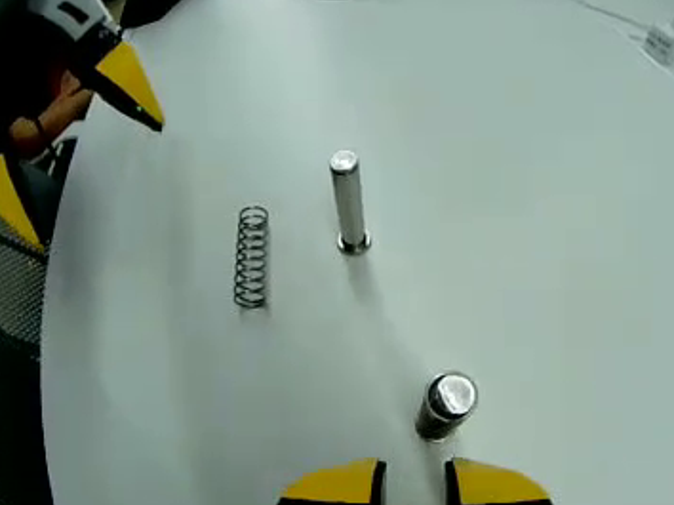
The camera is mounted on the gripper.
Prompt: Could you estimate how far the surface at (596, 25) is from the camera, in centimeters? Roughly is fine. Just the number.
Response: 34

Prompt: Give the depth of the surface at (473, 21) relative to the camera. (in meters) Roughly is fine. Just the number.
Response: 0.33

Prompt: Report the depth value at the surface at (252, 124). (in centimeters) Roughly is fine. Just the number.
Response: 27

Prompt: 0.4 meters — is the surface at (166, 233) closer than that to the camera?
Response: yes

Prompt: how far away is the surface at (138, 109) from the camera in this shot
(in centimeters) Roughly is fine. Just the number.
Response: 16

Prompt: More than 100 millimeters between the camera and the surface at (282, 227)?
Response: yes

